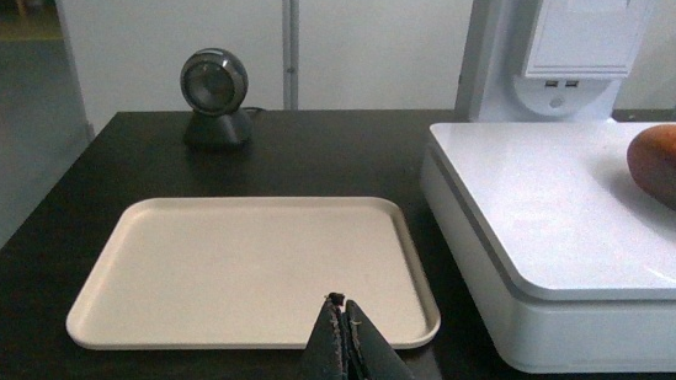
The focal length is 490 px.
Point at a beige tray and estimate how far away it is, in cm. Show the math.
Position in the image: (192, 273)
Opposite edges: (91, 273), (422, 273)
Span in pixels = 422 - 91 = 331 px
True span ≈ 30.3 cm
Distance from the camera = focal length * true span / span in pixels = 490 * 30.3 / 331 = 44.9 cm
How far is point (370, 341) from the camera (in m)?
0.086
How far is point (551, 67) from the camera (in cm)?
55.4
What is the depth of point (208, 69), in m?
0.661
